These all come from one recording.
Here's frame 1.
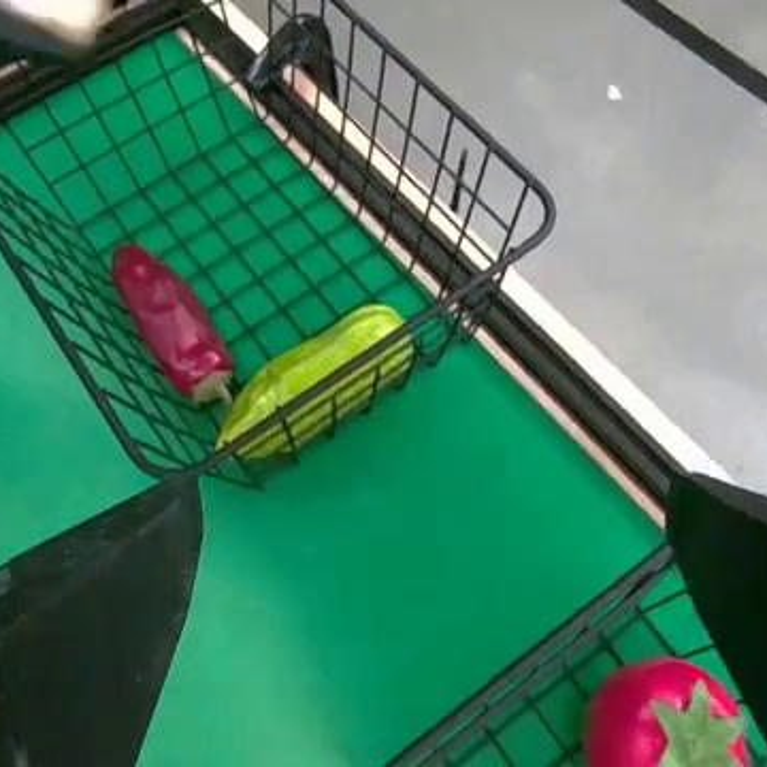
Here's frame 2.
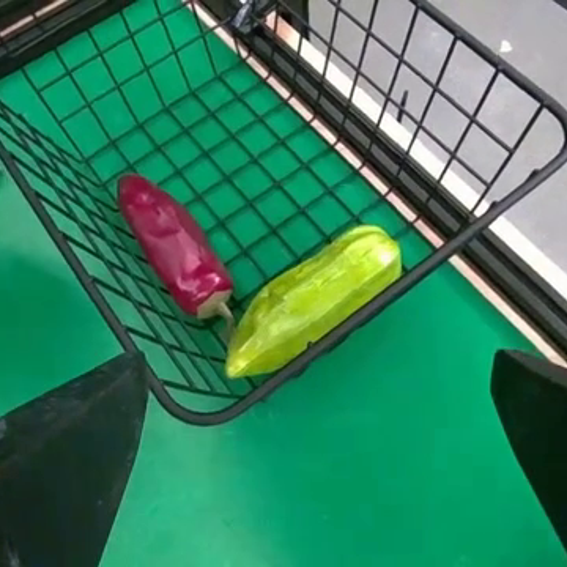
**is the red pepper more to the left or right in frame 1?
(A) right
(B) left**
B

